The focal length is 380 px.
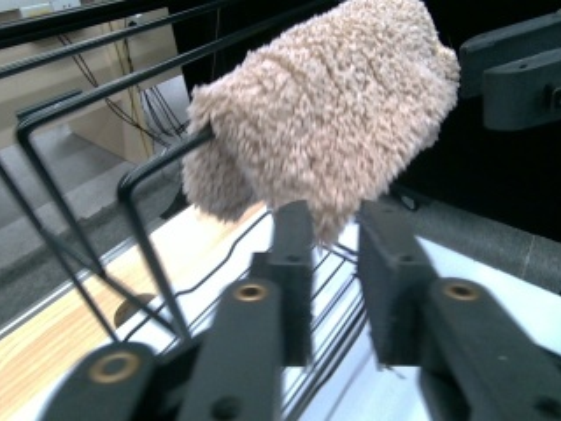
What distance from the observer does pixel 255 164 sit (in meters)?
0.125

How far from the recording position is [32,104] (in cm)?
119.5

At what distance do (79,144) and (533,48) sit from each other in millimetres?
1961

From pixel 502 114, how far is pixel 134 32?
172mm

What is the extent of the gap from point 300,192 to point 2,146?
4.466ft

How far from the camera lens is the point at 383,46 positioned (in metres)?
0.146

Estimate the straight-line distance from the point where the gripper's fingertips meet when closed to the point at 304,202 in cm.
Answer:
1.4

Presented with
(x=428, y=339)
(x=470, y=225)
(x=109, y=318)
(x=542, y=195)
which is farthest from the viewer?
(x=470, y=225)

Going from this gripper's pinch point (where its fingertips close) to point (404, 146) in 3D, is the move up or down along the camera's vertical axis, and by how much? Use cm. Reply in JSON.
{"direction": "up", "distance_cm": 3.2}

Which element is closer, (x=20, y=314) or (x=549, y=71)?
(x=549, y=71)

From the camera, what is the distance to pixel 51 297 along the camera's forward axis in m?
1.147

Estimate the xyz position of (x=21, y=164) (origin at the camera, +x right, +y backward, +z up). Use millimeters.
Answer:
(-1124, -1689, 202)

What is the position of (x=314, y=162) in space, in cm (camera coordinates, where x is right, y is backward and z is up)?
(1.2, -13.1, 1.7)

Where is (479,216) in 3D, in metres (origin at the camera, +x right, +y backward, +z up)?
(0.697, -1.301, -0.021)

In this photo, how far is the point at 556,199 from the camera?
42.62 inches

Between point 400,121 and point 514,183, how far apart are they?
1.193 metres

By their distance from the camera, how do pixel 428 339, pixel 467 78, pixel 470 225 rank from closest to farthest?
1. pixel 428 339
2. pixel 467 78
3. pixel 470 225

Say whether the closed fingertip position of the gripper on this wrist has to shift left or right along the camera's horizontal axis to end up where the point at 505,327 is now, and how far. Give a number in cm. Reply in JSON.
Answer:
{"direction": "right", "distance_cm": 2.2}

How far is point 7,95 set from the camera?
113.4 cm

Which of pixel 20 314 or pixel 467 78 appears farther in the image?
pixel 20 314

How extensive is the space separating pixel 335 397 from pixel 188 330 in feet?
0.750

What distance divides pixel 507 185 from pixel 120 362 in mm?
1312

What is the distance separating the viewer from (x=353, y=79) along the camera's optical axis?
139 millimetres

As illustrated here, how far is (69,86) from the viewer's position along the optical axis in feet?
4.127

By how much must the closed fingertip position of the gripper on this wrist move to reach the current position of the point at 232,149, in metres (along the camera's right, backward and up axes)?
(-0.030, -0.013, 0.027)

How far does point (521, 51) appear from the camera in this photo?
15.6 centimetres
